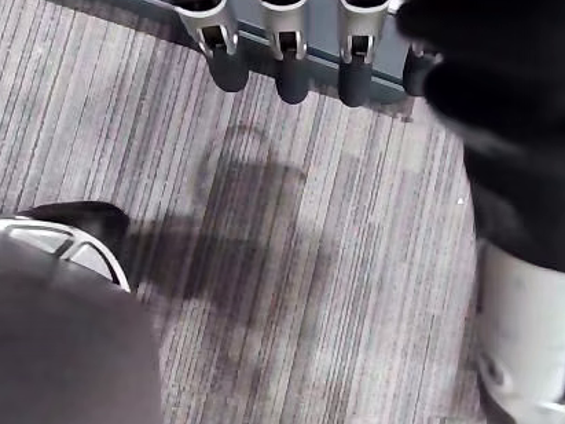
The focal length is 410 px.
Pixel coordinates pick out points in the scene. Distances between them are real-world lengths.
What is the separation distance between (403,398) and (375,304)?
146 mm

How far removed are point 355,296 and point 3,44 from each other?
550mm

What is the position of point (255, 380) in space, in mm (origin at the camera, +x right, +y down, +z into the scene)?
(-34, 228, 584)

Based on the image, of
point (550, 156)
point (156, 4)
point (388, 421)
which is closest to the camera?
point (550, 156)

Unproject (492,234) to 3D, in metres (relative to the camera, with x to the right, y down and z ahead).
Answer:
(0.041, 0.004, 0.076)

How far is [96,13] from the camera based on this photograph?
0.555m

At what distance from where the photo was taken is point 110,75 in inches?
22.02

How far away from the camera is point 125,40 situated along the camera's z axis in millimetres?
561

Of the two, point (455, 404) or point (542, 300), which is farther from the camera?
point (455, 404)

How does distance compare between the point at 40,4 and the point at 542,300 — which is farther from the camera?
the point at 40,4

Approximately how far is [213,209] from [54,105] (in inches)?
9.01

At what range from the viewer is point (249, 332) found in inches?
22.96

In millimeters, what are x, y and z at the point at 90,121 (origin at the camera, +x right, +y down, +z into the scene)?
(-238, -114, 557)

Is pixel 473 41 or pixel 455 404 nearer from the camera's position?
pixel 473 41

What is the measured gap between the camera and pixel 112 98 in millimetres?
560

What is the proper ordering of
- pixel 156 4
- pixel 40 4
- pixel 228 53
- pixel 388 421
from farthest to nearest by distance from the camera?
1. pixel 388 421
2. pixel 40 4
3. pixel 156 4
4. pixel 228 53

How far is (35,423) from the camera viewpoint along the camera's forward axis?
0.166m

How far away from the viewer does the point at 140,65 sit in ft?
1.849

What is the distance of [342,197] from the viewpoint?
0.598 metres

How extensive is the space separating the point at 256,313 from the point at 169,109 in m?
0.296

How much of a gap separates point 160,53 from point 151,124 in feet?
0.313

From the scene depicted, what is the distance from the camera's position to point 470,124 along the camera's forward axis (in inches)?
2.55

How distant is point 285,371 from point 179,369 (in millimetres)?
139
